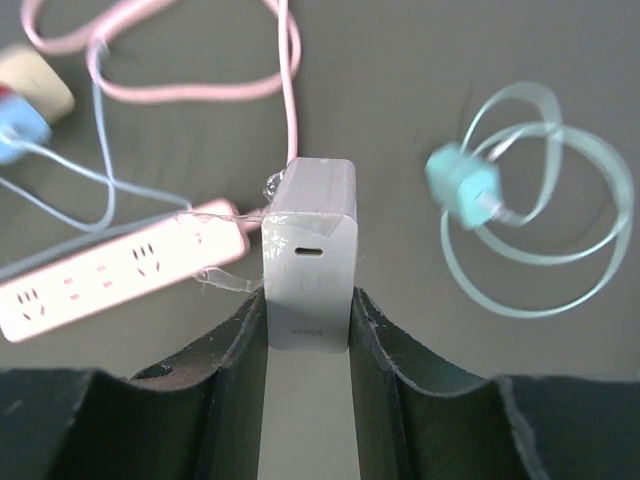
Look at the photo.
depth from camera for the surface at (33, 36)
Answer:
Approximately 0.320 metres.
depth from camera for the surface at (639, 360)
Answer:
Approximately 0.300 metres.
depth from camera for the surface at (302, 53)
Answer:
Approximately 0.311 metres.
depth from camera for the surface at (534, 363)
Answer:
Approximately 0.304 metres.
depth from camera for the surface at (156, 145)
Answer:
Approximately 0.319 metres.
